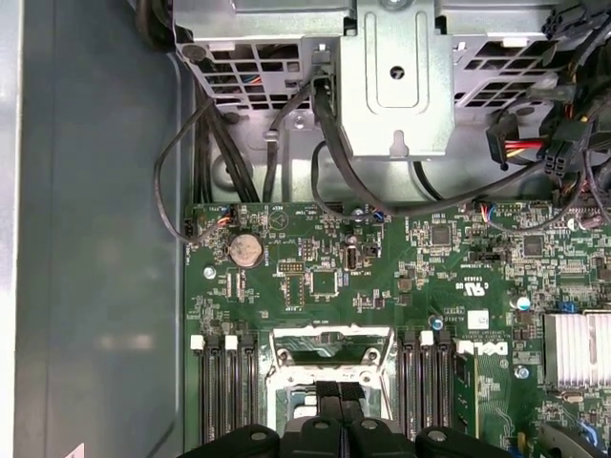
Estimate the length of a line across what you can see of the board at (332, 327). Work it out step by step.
Physical size ≈ 22.6 cm
Edge pixels: (184, 325), (543, 332)
Size in the image = √((543 - 184)² + (332 - 325)²) = 359 px
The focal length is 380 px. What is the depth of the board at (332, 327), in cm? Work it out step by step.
Depth = focal length · physical size / size in the image = 380 · 22.6 / 359 = 23.9 cm
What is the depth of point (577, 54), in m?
0.16
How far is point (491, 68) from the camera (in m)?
0.19
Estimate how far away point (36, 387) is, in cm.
11.4
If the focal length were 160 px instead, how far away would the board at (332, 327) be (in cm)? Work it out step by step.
Depth = focal length · physical size / size in the image = 160 · 22.6 / 359 = 10.1 cm
